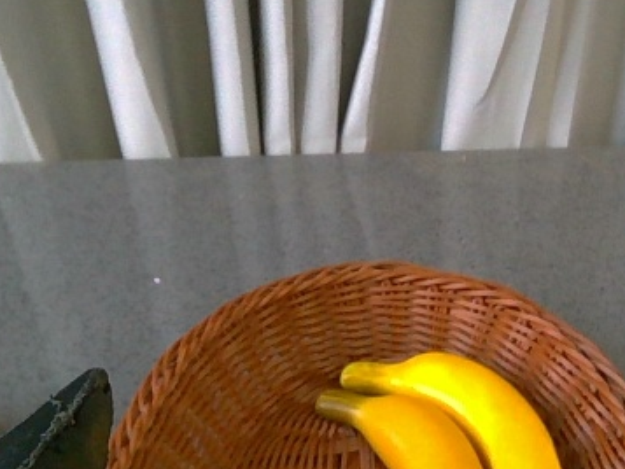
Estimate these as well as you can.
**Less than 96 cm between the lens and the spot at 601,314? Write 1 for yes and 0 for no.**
1

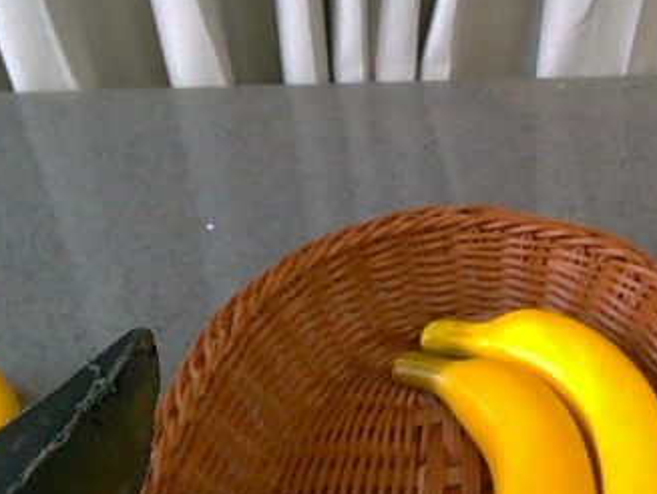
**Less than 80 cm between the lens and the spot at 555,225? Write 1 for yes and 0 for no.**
1

